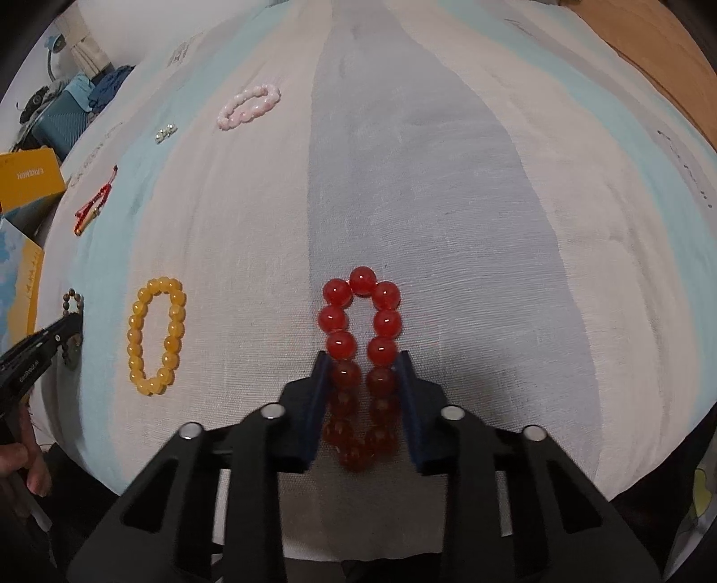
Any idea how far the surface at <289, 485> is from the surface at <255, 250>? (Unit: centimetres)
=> 12.5 centimetres
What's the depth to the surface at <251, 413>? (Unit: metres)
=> 0.073 metres
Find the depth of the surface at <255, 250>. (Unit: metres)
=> 0.147 metres
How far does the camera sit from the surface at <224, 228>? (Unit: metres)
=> 0.156 metres
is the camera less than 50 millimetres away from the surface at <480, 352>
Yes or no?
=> no
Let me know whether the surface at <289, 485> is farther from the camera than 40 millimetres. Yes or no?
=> yes
